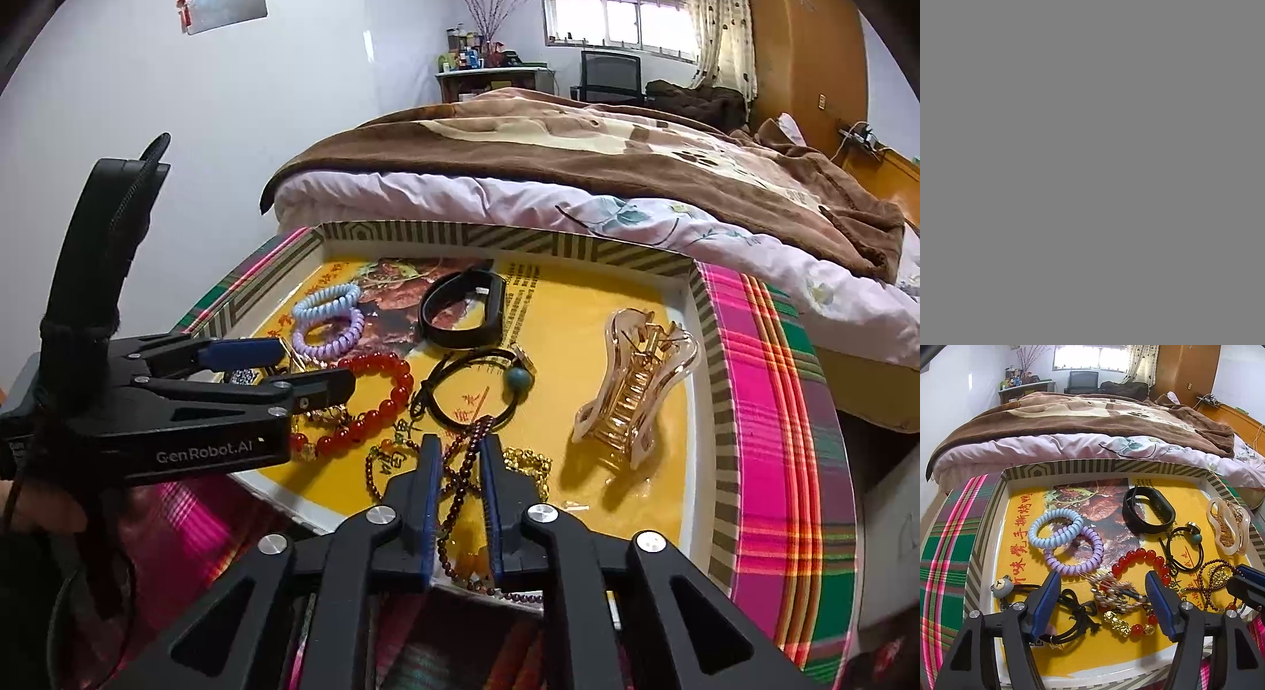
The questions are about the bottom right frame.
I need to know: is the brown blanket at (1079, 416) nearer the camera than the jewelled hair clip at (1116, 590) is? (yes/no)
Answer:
no
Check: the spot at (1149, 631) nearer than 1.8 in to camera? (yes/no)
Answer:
no
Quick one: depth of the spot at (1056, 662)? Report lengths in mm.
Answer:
82 mm
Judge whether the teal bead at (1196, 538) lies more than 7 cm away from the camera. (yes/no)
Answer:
yes
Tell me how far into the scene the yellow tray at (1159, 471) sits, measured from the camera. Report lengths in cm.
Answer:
22.6 cm
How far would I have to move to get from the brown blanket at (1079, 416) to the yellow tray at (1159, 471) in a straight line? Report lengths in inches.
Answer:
23.8 in
